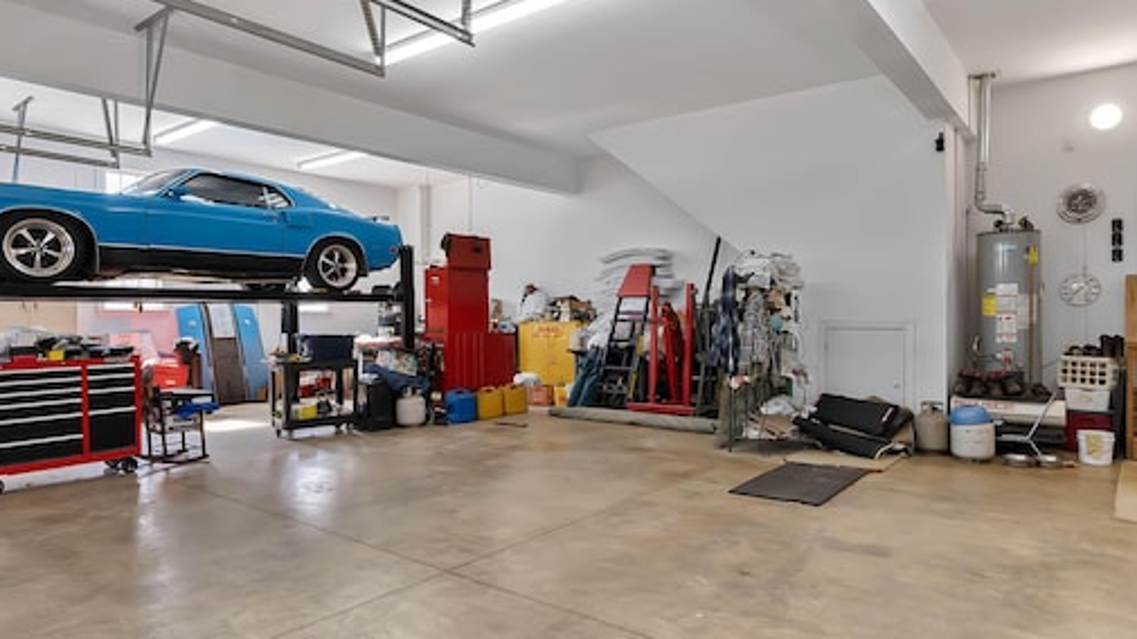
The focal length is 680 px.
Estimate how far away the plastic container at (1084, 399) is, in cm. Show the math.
Endpoints: (1064, 398), (1110, 399)
Physical span ≈ 37.0 cm
Span in pixels = √((1110 − 1064)² + (399 − 398)²) = 46 px
Distance from the camera = focal length × physical span / span in pixels = 680 × 37.0 / 46 = 547.0 cm
